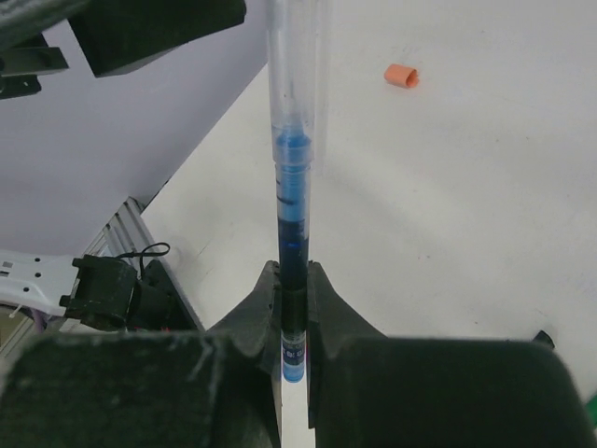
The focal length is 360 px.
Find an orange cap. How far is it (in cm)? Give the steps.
Pixel: (401, 75)
Edge pixels: (384, 72), (418, 79)
Apparent span = √((418 − 384)² + (79 − 72)²) = 35 px
Actual span ≈ 4.5 cm
Depth = focal length × actual span / apparent span = 360 × 4.5 / 35 = 46.3 cm
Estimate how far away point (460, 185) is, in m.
0.383
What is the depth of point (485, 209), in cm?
35.8
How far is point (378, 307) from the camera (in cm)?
37.5
